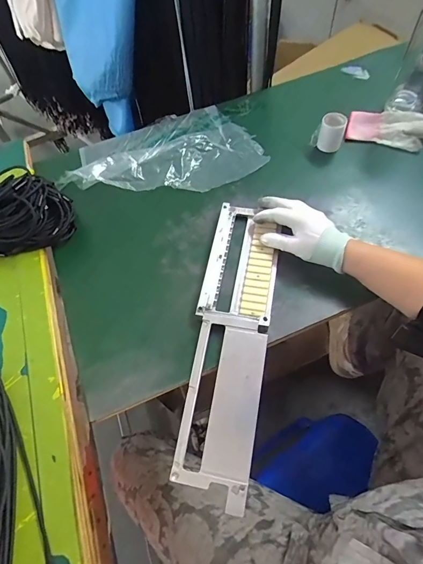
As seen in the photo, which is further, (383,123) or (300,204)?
(383,123)

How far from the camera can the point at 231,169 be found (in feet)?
2.005

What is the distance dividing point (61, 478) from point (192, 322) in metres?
0.230

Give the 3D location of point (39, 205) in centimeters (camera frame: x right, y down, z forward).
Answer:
(-25.2, -11.2, 50.5)

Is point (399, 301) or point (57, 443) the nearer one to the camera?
point (57, 443)

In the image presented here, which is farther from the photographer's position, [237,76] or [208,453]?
[237,76]

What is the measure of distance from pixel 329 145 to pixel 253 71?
249mm

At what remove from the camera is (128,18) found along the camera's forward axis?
0.728 metres

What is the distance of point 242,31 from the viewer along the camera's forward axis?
0.660 meters

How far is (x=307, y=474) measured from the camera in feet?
2.201

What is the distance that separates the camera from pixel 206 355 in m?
0.448

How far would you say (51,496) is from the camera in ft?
1.204

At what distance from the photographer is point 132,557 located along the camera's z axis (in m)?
0.937

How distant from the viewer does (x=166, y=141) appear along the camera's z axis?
66.4 cm

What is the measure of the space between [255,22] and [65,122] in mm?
954

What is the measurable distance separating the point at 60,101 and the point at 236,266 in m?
1.137

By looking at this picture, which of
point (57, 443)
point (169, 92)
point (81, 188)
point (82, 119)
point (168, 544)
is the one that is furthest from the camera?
point (82, 119)

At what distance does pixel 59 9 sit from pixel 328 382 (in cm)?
126.7

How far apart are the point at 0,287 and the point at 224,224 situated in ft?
1.132

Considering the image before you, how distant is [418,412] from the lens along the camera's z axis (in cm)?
46.1

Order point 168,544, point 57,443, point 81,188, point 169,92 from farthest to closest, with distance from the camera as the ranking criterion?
point 169,92, point 81,188, point 168,544, point 57,443

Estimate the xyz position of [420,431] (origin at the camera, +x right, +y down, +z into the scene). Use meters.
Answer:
(0.270, 0.193, 0.445)

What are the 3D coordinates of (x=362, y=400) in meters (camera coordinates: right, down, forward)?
(0.494, 0.389, 1.125)
